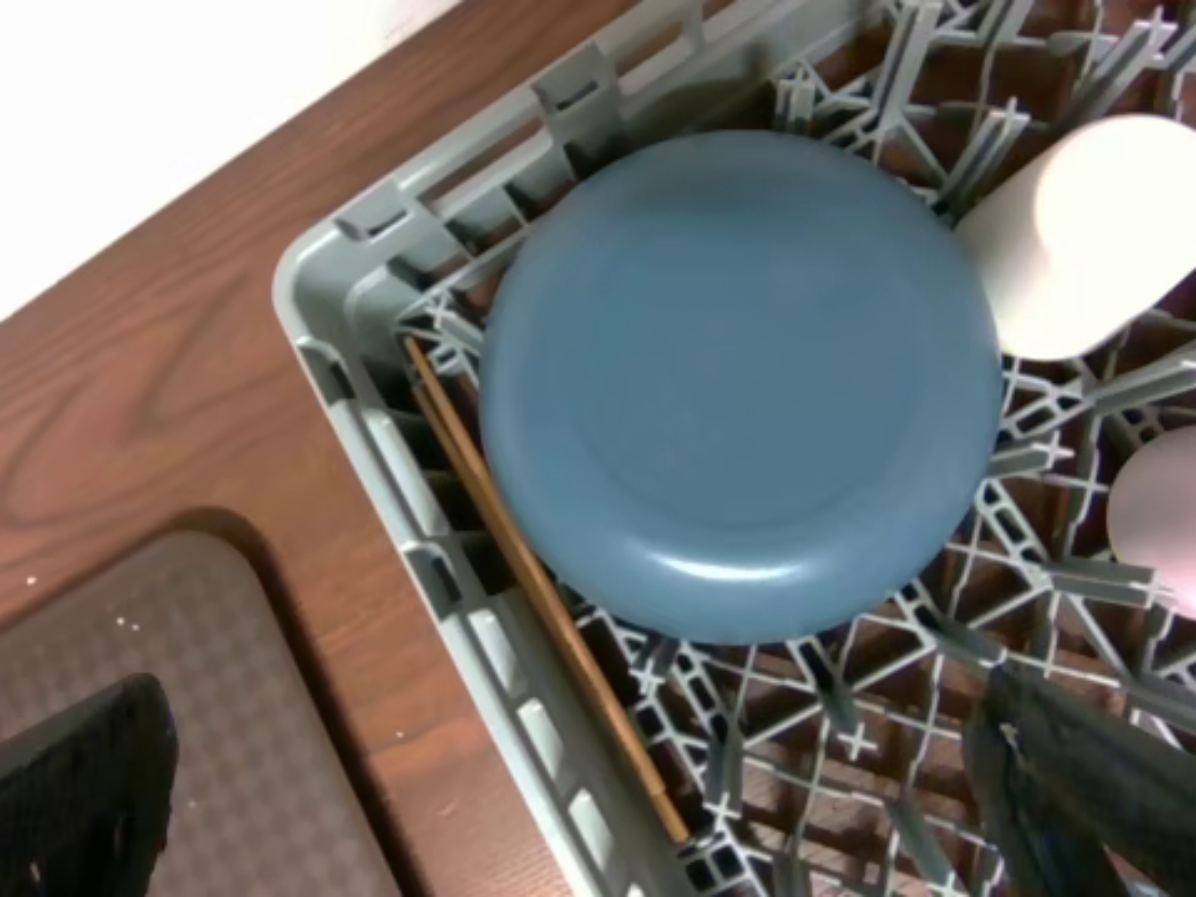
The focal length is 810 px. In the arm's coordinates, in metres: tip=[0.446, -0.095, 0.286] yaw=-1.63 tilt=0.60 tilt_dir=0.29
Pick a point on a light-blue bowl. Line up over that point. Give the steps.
Light-blue bowl: at (746, 382)
Going straight down, the gripper lands at: (686, 616)
Error right in the image ≈ 0.022 m
Error up in the image ≈ 0.078 m
Image right, in the arm's axes = (cos(yaw), sin(yaw)) = (cos(-1.63), sin(-1.63)) = (-0.059, -0.998)
Image up, in the arm's axes = (-sin(yaw), cos(yaw)) = (0.998, -0.059)
Move = error right · image right + error up · image up = 0.022 · (-0.059, -0.998) + 0.078 · (0.998, -0.059) = (0.077, -0.027) m
Goal = tip + move = (0.446, -0.095) + (0.077, -0.027) = (0.523, -0.122) m
Distance to move = √(0.077² + (-0.027)²) = 0.082 m
Lined up before the move (within 0.02 m)? 0.082 ≥ 0.02, so no
